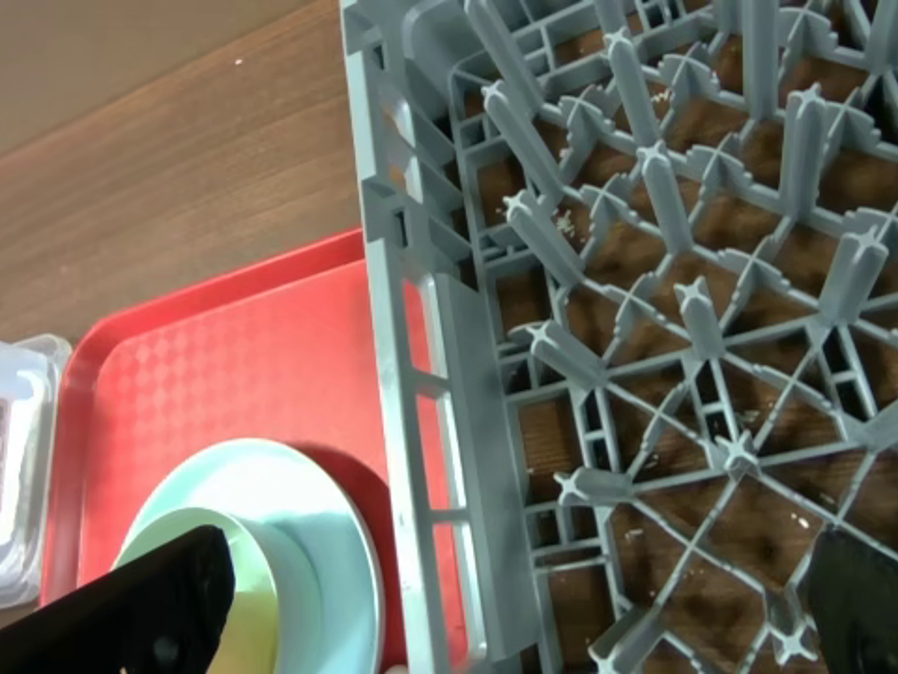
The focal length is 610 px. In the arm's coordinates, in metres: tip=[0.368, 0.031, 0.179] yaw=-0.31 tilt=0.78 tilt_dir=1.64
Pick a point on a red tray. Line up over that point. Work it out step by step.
Red tray: pixel (240, 358)
Going straight down, the gripper lands at: (664, 529)
Offset right in the picture ≈ -0.257 m
Offset up in the picture ≈ 0.098 m
Picture right, in the arm's axes = (cos(yaw), sin(yaw)) = (cos(-0.31), sin(-0.31)) = (0.952, -0.305)
Picture up, in the arm's axes = (-sin(yaw), cos(yaw)) = (0.305, 0.952)
Move = offset right * picture right + offset up * picture up = -0.257 * (0.952, -0.305) + 0.098 * (0.305, 0.952) = (-0.215, 0.172) m
New position = tip + move = (0.368, 0.031) + (-0.215, 0.172) = (0.153, 0.203) m
Length of the move = sqrt((-0.215)^2 + 0.172^2) = 0.275 m
Lined up to begin with (within 0.02 m)? 0.275 >= 0.02, so no
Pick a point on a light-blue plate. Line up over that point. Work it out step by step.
Light-blue plate: pixel (249, 478)
Going straight down, the gripper lands at: (664, 529)
Offset right in the picture ≈ -0.229 m
Offset up in the picture ≈ 0.024 m
Picture right, in the arm's axes = (cos(yaw), sin(yaw)) = (cos(-0.31), sin(-0.31)) = (0.952, -0.305)
Picture up, in the arm's axes = (-sin(yaw), cos(yaw)) = (0.305, 0.952)
Move = offset right * picture right + offset up * picture up = -0.229 * (0.952, -0.305) + 0.024 * (0.305, 0.952) = (-0.211, 0.093) m
New position = tip + move = (0.368, 0.031) + (-0.211, 0.093) = (0.157, 0.124) m
Length of the move = sqrt((-0.211)^2 + 0.093^2) = 0.231 m
Lined up to begin with (within 0.02 m)? 0.231 >= 0.02, so no
